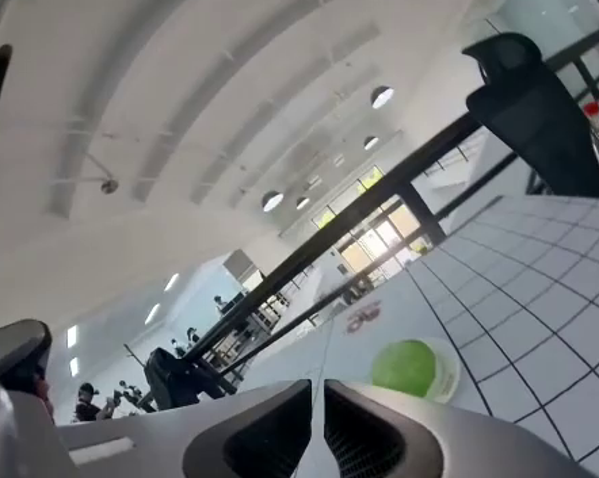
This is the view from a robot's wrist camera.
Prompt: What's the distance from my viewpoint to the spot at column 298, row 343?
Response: 0.69 m

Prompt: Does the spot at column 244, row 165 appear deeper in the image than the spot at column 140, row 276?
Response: yep

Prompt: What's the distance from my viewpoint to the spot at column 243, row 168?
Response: 4.86 m

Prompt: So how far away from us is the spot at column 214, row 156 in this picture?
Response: 4.05 m

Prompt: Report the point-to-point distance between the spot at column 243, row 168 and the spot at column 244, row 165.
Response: 0.09 m

